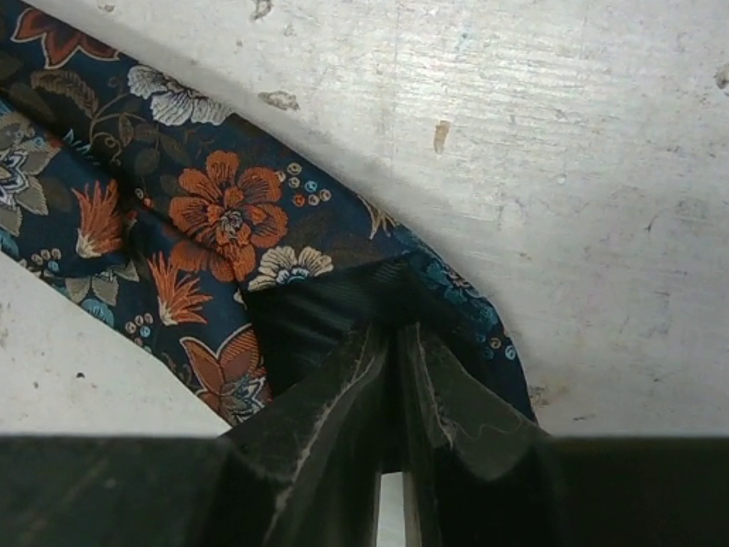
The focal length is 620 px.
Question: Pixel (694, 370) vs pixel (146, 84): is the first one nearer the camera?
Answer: yes

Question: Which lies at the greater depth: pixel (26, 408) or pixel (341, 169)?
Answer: Pixel (26, 408), it's more distant.

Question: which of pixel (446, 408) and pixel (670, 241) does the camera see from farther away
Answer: Pixel (670, 241) is more distant.

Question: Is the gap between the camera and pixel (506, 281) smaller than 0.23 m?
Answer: yes

